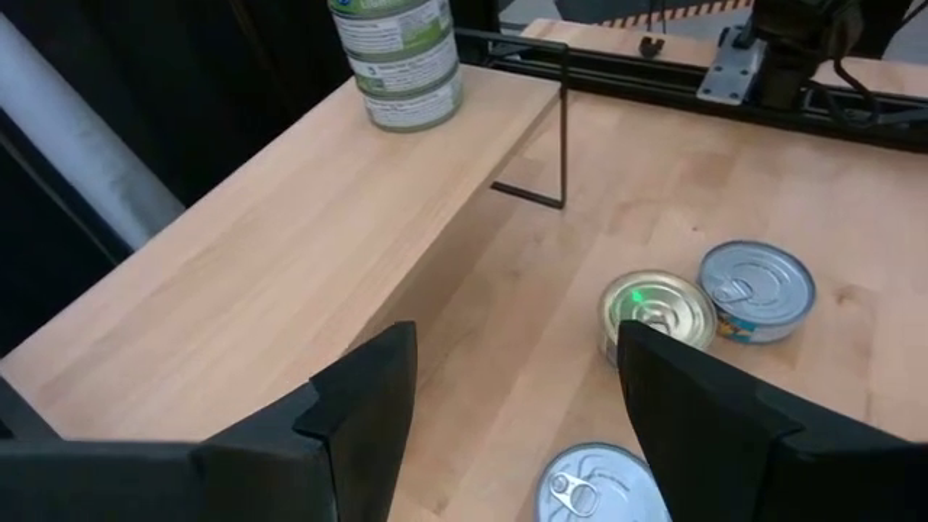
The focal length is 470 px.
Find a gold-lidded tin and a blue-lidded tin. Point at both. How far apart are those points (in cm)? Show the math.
Gold-lidded tin: pixel (653, 297), depth ≈ 37.6 cm
Blue-lidded tin: pixel (756, 280), depth ≈ 38.6 cm
Difference across the image ≈ 9.1 cm
Depth difference = 38.6 − 37.6 = 1.0 cm
Distance = √(difference across the image² + depth difference²) = √(9.1² + 1.0²) = 9.2 cm
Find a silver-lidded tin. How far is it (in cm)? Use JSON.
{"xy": [598, 486], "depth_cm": 30.7}
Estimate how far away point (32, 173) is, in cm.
95.7
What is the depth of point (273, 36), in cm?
143.0
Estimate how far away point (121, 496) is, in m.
0.036
